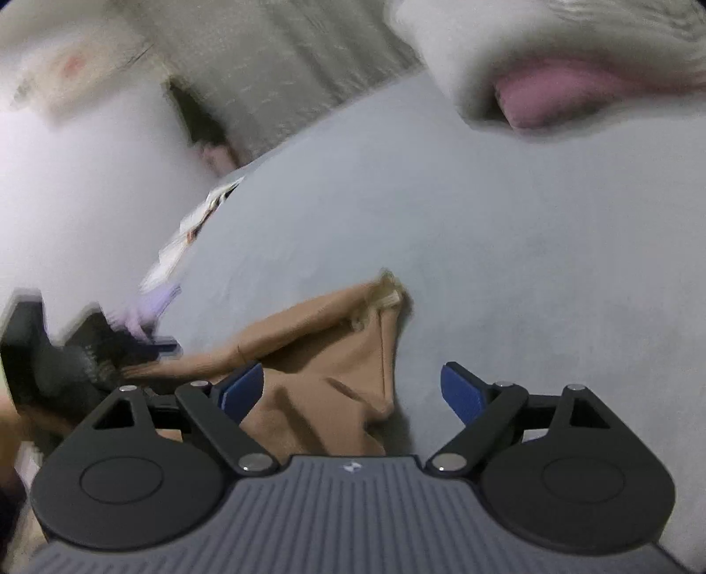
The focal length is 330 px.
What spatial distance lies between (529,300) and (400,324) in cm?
10.8

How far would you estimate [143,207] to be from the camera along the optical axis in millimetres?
1933

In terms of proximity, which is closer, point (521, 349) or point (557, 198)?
point (521, 349)

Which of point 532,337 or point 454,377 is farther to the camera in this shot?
point 532,337

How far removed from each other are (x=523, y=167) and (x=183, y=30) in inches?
113.80

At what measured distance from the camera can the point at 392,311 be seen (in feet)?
0.909

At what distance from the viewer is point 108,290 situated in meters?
1.641

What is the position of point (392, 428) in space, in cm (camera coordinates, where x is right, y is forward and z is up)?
(2.6, 20.9, -9.4)

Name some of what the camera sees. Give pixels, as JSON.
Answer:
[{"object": "tan cloth", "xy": [336, 375]}]

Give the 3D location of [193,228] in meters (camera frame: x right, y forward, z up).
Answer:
(-0.658, 1.220, 0.250)

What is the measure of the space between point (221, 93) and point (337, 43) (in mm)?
1044

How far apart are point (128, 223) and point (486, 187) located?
227.0 cm

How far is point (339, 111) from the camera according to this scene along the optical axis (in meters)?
1.245

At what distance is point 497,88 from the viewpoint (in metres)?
0.366

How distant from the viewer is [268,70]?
2018 millimetres

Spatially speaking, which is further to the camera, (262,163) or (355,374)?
(262,163)

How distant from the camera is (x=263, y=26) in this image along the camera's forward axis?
1.749 meters

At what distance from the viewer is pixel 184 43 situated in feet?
6.097
